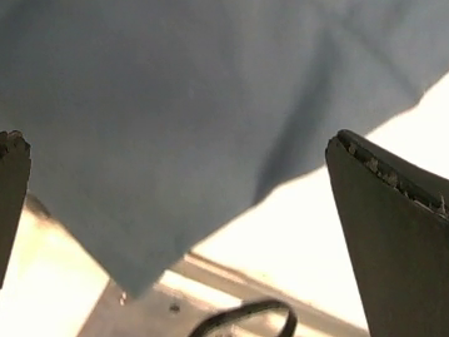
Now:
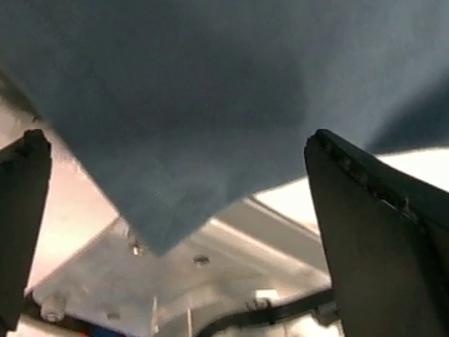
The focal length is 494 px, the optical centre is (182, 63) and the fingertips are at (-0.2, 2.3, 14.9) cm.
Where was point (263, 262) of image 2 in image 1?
[214, 304]
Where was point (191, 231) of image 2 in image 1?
[157, 280]
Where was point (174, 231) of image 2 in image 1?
[145, 284]
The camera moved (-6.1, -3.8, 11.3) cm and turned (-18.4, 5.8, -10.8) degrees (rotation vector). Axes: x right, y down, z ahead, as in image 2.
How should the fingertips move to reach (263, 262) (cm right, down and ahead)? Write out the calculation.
Match in image 1: (214, 304)
Lens distortion: small
Without the rotation = (214, 304) rotated by (18.4, -5.8, 10.8) degrees = (136, 127)
Disparity in y = 127 - 262 = -135 px
Pixels from centre = 127 - 63 = 64 px
Depth = (focal length * move down - pixels from centre * move ahead) / disparity = (494 * (-3.8) - 64 * 11.3) / (-135) = (-1877.2 - 723.2) / (-135) = -2600.4 / (-135) = 19.3 cm
Right of the camera = (x - centre x) * depth / focal length = (263 - 182) * 19.3 / 494 = 3.2 cm
Down from the camera = (y - centre y) * depth / focal length = (262 - 63) * 19.3 / 494 = 7.8 cm
Offset = (right, down, depth) - fingertips = (3.2, 7.8, 19.3) - (-0.2, 2.3, 14.9) = (3.4, 5.5, 4.4) cm
Would closing now pinch that exact spot? no
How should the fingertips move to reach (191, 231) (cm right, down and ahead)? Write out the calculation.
Match in image 1: (157, 280)
Lens distortion: small
Without the rotation = (157, 280) rotated by (18.4, -5.8, 10.8) degrees = (87, 99)
Disparity in y = 99 - 231 = -132 px
Pixels from centre = 99 - 63 = 36 px
Depth = (focal length * move down - pixels from centre * move ahead) / disparity = (494 * (-3.8) - 36 * 11.3) / (-132) = (-1877.2 - 406.8) / (-132) = -2284 / (-132) = 17.3 cm
Right of the camera = (x - centre x) * depth / focal length = (191 - 182) * 17.3 / 494 = 0.3 cm
Down from the camera = (y - centre y) * depth / focal length = (231 - 63) * 17.3 / 494 = 5.9 cm
Offset = (right, down, depth) - fingertips = (0.3, 5.9, 17.3) - (-0.2, 2.3, 14.9) = (0.5, 3.6, 2.4) cm
Would closing now pinch that exact spot? no
